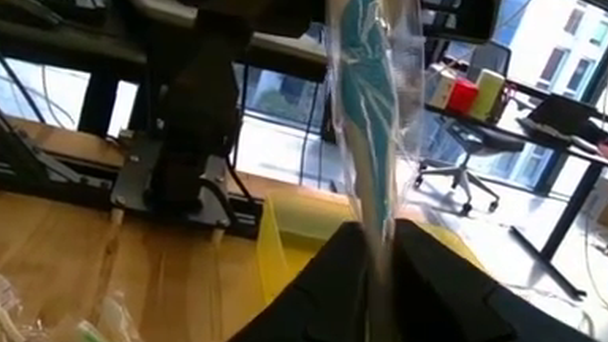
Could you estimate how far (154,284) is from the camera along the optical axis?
1.557 feet

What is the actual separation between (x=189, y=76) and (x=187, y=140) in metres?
0.071

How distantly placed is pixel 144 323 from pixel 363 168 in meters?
0.381

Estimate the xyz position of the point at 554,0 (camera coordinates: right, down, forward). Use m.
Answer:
(1.902, -1.288, 3.710)

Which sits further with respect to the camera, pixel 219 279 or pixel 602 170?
pixel 602 170

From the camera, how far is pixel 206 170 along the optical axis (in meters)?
0.577

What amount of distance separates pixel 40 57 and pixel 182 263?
51.7 centimetres

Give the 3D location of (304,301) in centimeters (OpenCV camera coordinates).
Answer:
(0.0, 1.7, 6.9)

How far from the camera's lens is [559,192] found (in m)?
4.206

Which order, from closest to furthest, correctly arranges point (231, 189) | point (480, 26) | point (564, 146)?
point (480, 26), point (231, 189), point (564, 146)

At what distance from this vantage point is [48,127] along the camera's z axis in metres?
0.682

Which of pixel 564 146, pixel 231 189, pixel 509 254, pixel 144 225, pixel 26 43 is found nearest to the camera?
pixel 144 225

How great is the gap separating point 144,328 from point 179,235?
14.9 centimetres

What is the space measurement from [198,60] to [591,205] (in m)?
4.105

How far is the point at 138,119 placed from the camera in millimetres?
875

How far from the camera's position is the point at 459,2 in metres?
0.208

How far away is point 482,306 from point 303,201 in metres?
0.546

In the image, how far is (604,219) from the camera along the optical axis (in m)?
3.844

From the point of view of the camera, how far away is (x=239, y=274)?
53.3 centimetres

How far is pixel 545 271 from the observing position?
3001 millimetres

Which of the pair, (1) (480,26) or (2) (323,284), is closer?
(2) (323,284)

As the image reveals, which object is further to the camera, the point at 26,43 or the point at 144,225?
the point at 26,43

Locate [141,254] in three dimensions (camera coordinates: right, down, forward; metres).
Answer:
(-0.156, 0.080, 0.509)
